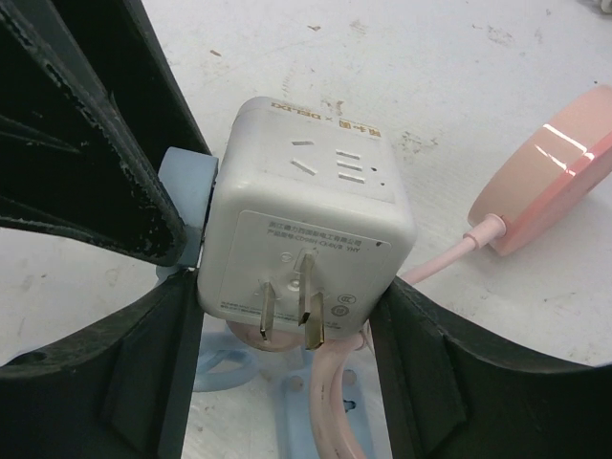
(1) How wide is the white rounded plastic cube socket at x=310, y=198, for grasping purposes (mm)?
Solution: 54 millimetres
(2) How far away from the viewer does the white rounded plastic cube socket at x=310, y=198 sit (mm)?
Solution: 107 millimetres
